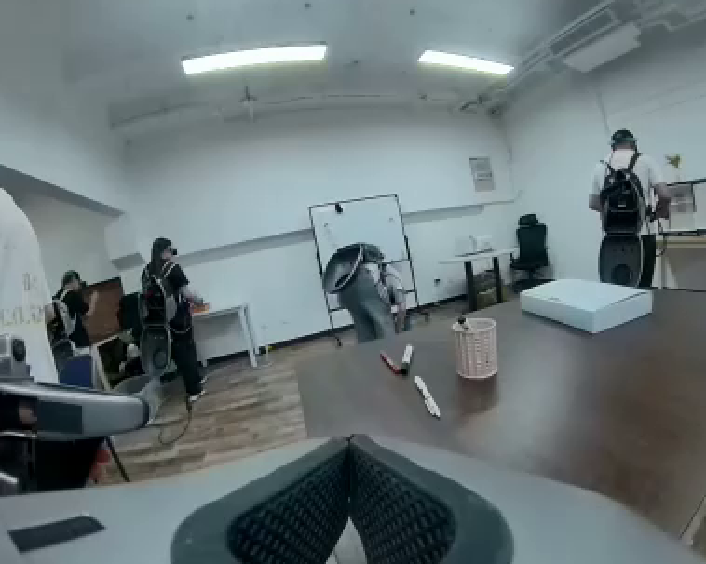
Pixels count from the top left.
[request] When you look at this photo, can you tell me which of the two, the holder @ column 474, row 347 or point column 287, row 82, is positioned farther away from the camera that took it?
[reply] point column 287, row 82
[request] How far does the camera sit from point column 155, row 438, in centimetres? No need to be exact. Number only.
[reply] 183
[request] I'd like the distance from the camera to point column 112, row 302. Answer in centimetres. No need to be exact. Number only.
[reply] 292
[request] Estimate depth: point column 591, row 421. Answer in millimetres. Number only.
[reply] 300
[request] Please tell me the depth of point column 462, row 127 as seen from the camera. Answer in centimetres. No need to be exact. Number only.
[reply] 425
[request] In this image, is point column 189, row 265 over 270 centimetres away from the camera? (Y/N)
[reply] Y
